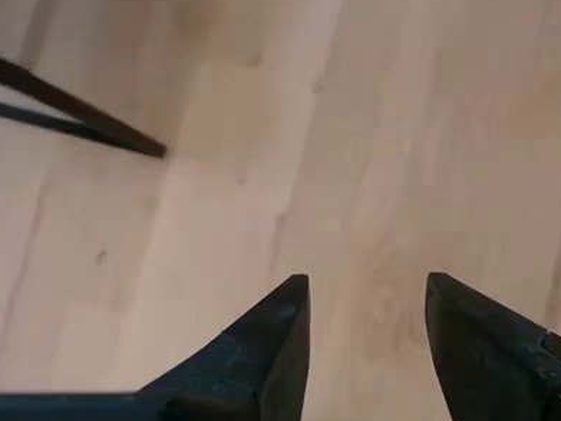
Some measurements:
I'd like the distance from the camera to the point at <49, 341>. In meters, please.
0.356

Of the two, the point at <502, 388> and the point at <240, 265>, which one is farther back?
point at <240, 265>

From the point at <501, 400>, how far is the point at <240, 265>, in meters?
0.276

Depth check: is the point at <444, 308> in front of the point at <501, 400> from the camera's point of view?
Nope.

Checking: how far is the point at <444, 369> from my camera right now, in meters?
0.091

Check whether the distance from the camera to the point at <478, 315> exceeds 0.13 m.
Nope.

